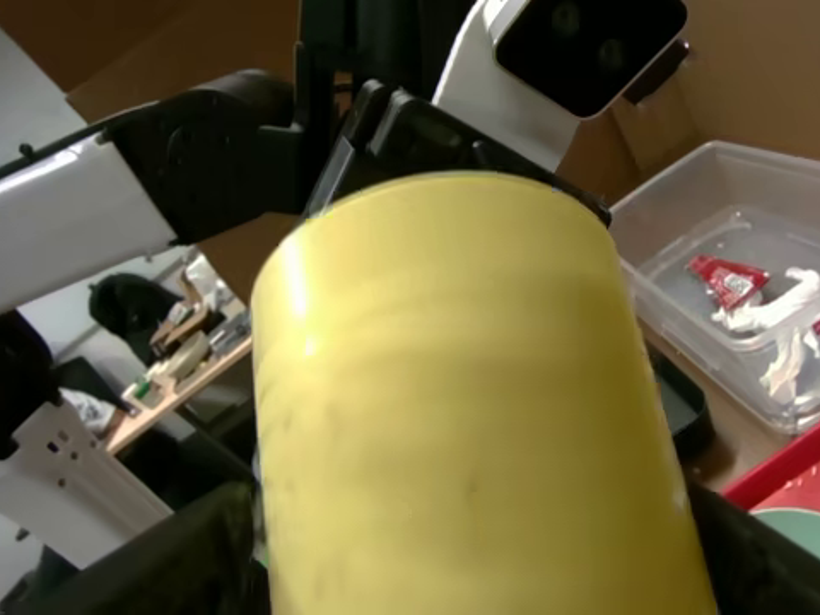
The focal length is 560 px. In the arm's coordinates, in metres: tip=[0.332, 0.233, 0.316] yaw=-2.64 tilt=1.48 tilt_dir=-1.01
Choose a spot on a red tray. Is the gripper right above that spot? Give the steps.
Red tray: at (798, 480)
Where the gripper would land: (462, 509)
Error right in the picture ≈ 0.079 m
Error up in the picture ≈ 0.213 m
Picture right, in the arm's axes = (cos(yaw), sin(yaw)) = (cos(-2.64), sin(-2.64)) = (-0.877, -0.481)
Picture up, in the arm's axes = (-sin(yaw), cos(yaw)) = (0.481, -0.877)
Move = error right × picture right + error up × picture up = 0.079 × (-0.877, -0.481) + 0.213 × (0.481, -0.877) = (0.033, -0.225) m
New position = tip + move = (0.332, 0.233) + (0.033, -0.225) = (0.365, 0.008) m
Distance to move = √(0.033² + (-0.225)²) = 0.227 m
Lined up (within 0.02 m)? 0.227 ≥ 0.02, so no
